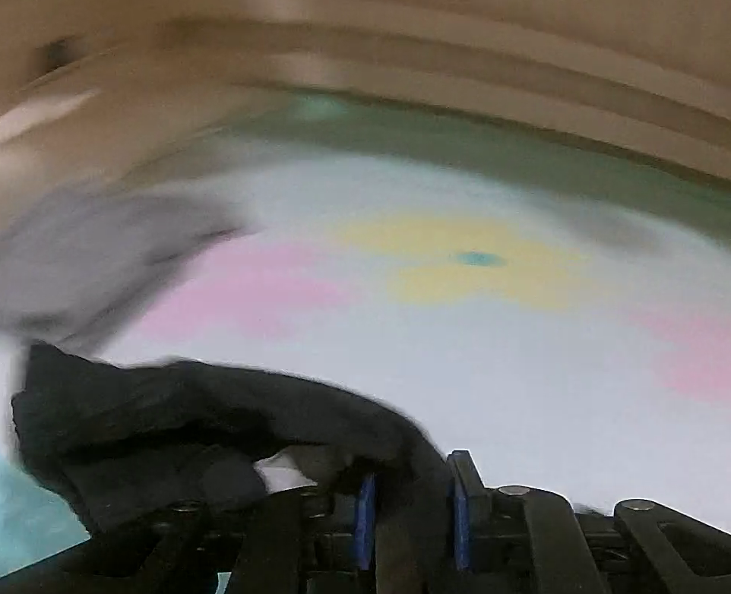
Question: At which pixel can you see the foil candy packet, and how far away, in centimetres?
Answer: The camera can't see the foil candy packet from here.

Question: Measure the surface at (303, 352) to the sheet near (574, 361), straight line. (in centimetres)
Answer: That's roughly 26.6 cm.

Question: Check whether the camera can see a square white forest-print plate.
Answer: No.

Question: how far is it the surface at (580, 91) to the surface at (614, 159)
(in centimetres)
Answer: It comes to 17.4 cm.

Question: Estimate the distance between the camera and the surface at (338, 135). (in centimetres)
Answer: It's roughly 108.4 cm from the lens.

